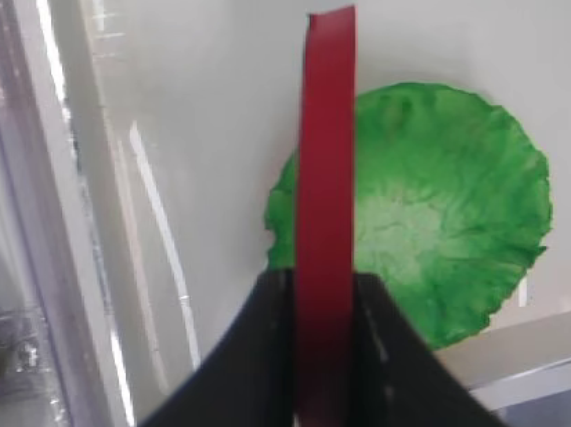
> Tell me how far into the scene the surface at x=13, y=418 sits, measured from the camera. Roughly is fine.
approx. 293 mm
> Give the depth of the surface at x=230, y=357 relative to the camera. Roughly is fine.
approx. 90 mm
> What's the distance from my viewpoint to the surface at x=54, y=393? Roughly is fine.
approx. 292 mm
